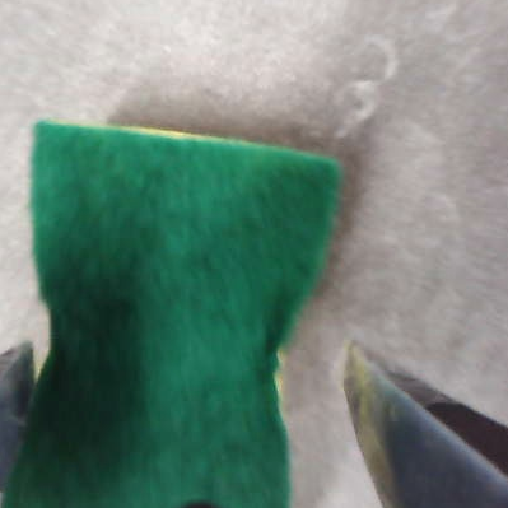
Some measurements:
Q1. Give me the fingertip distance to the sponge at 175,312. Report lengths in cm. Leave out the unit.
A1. 1.7

